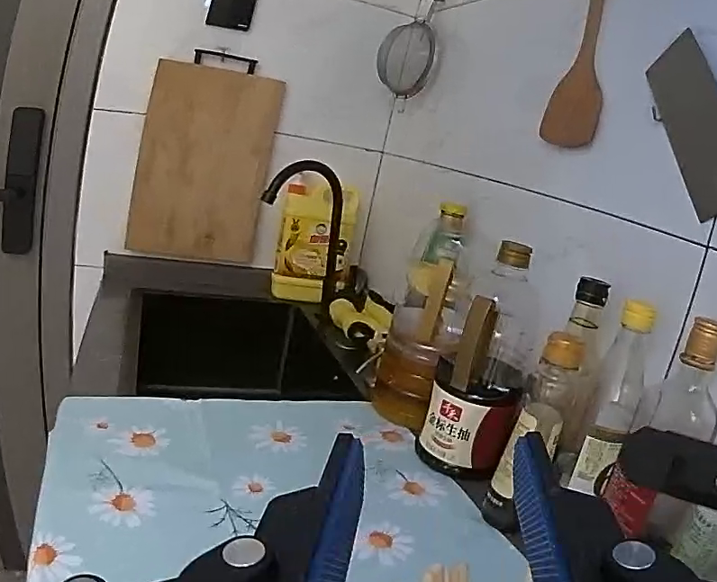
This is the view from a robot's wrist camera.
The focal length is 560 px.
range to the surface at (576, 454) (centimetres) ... 46.4
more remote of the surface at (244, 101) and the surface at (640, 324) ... surface at (244, 101)
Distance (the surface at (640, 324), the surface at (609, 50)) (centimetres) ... 33.2
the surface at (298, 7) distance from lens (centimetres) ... 97.8
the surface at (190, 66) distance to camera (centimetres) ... 93.8
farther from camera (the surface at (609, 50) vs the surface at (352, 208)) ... surface at (352, 208)
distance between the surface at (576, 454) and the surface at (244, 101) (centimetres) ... 84.4
